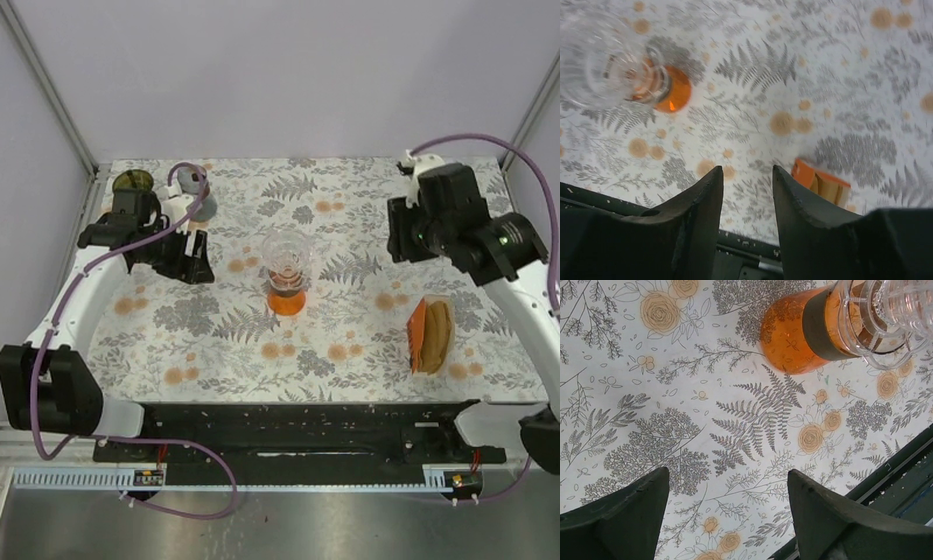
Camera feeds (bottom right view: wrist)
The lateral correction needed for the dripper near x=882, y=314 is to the right.
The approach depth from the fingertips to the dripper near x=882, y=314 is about 4 in.
